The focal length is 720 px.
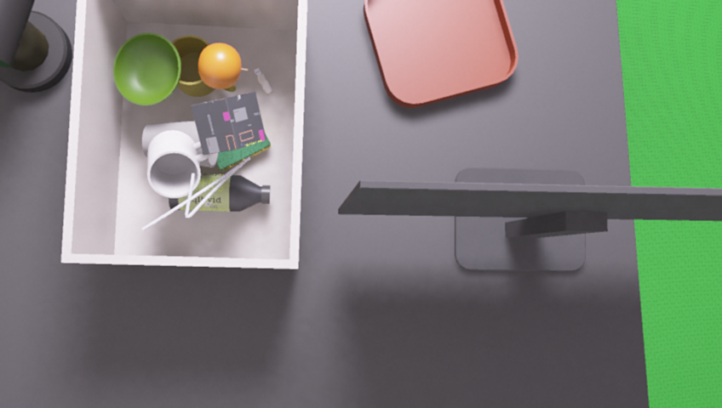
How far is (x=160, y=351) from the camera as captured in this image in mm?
1128

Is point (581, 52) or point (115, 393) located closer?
point (115, 393)

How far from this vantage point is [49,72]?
3.649 feet

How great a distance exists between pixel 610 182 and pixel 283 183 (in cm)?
54.8

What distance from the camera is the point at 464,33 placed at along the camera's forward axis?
120.8 cm

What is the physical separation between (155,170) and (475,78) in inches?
21.32

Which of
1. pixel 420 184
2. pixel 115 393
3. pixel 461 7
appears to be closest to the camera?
pixel 420 184

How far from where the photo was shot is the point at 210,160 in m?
1.115

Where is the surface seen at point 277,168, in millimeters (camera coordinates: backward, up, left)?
(-1163, 57, 135)

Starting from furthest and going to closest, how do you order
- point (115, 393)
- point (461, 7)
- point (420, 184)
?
point (461, 7)
point (115, 393)
point (420, 184)

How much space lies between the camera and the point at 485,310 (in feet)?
3.862

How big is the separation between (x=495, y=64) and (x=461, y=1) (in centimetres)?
12.2

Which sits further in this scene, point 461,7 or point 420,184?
point 461,7

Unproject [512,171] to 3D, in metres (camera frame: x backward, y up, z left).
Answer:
(-1.189, 0.054, -0.252)

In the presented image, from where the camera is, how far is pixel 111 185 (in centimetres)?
110.1

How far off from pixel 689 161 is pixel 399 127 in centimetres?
117.6

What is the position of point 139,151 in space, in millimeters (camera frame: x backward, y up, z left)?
(-1146, 84, 354)

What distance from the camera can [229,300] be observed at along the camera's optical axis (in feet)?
3.750

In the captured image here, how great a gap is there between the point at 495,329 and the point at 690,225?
3.531 feet

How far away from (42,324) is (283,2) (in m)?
0.620

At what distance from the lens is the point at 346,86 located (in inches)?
46.72

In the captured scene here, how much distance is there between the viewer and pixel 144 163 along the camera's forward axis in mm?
1145

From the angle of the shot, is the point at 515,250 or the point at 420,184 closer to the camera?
the point at 420,184
